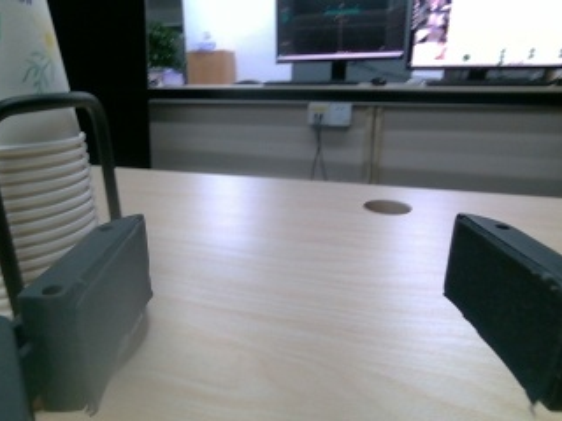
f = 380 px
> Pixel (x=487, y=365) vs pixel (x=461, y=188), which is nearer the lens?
pixel (x=487, y=365)
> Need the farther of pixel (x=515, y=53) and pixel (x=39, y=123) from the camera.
pixel (x=515, y=53)
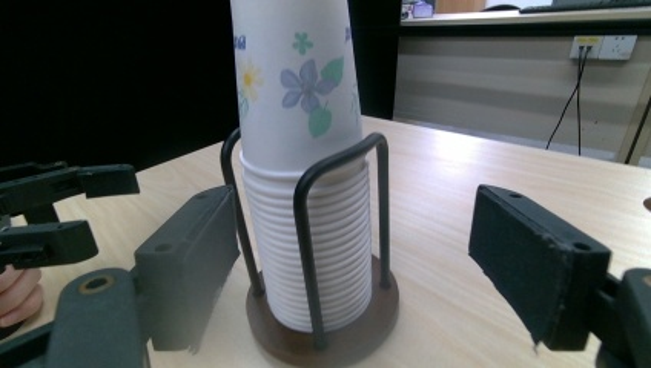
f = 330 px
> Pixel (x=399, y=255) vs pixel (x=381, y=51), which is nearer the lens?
pixel (x=399, y=255)
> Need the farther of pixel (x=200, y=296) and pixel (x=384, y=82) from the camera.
pixel (x=384, y=82)
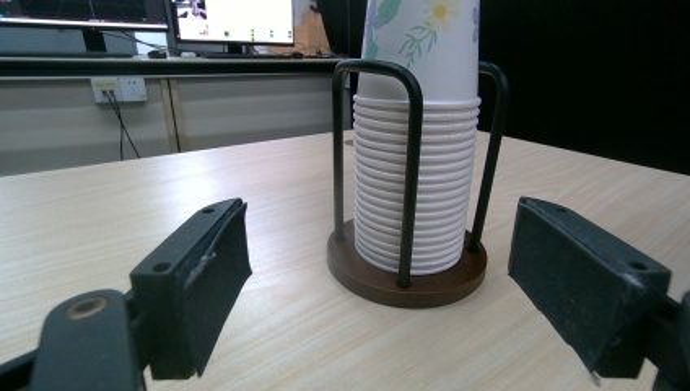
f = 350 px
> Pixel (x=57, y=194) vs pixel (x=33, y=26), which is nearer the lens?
pixel (x=57, y=194)
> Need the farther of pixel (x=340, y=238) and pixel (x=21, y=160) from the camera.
pixel (x=21, y=160)
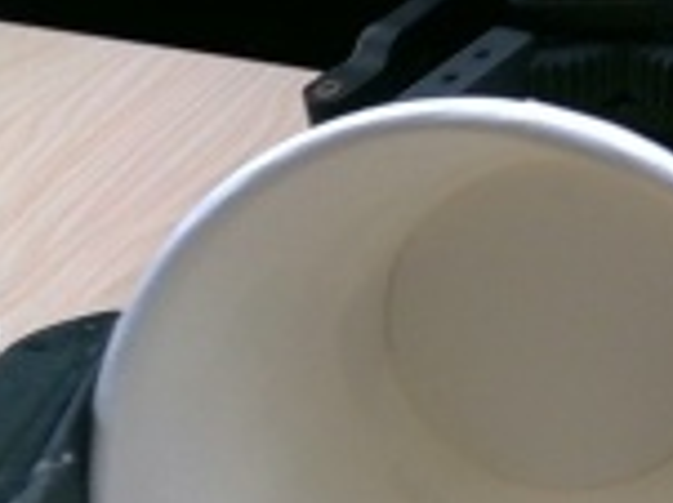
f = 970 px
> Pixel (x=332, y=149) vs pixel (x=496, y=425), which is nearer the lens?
pixel (x=332, y=149)
